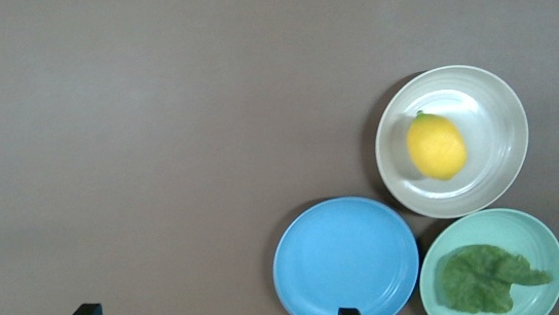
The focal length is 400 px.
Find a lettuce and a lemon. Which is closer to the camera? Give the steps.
Lettuce: pixel (481, 279), depth: about 55.9 cm
Lemon: pixel (437, 145), depth: about 47.6 cm
Compare the depths: 47.6 < 55.9
Closer: lemon
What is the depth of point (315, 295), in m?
0.566
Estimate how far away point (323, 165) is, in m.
0.543
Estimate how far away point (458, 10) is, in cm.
50.9
